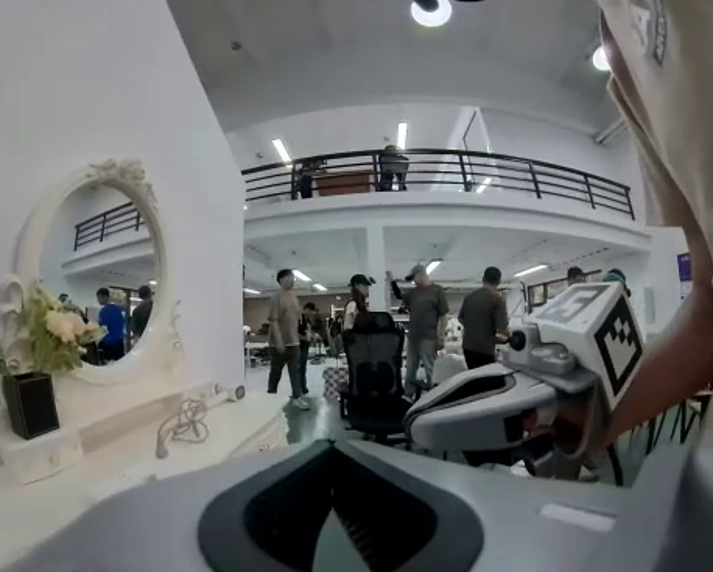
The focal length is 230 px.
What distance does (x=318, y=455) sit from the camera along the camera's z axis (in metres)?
0.081

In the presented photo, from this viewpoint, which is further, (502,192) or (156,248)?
(502,192)

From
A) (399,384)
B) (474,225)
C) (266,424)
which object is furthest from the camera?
(474,225)

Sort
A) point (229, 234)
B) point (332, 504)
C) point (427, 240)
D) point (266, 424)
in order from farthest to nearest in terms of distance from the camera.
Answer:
point (427, 240) → point (229, 234) → point (266, 424) → point (332, 504)

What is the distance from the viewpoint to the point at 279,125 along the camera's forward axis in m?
4.283

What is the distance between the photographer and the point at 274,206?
3473 mm

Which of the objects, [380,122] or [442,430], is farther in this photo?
[380,122]

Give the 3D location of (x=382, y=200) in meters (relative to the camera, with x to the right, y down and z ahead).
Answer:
(0.377, -1.242, 3.380)

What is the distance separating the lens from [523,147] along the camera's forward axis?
12.436 feet

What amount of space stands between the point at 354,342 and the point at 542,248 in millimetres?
4556

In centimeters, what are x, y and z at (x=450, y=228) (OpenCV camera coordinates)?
(141.4, -88.7, 347.7)

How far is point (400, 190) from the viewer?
351.3 cm

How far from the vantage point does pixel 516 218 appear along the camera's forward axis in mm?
3396

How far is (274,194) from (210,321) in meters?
3.273

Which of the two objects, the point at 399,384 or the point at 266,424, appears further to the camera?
the point at 399,384

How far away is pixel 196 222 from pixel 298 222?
2.576 meters

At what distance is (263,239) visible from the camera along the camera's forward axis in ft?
11.816

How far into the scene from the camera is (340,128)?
14.978 feet

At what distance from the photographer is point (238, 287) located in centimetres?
139.9

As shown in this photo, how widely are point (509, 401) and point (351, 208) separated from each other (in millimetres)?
3500

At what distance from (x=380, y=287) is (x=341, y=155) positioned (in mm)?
2350

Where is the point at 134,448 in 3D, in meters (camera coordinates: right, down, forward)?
(-0.555, 0.387, 0.347)

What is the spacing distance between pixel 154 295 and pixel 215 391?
1.522ft
